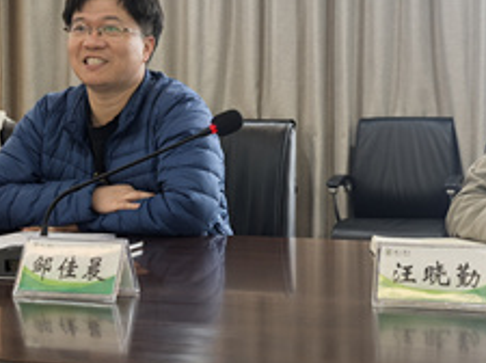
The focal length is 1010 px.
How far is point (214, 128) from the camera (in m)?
1.428
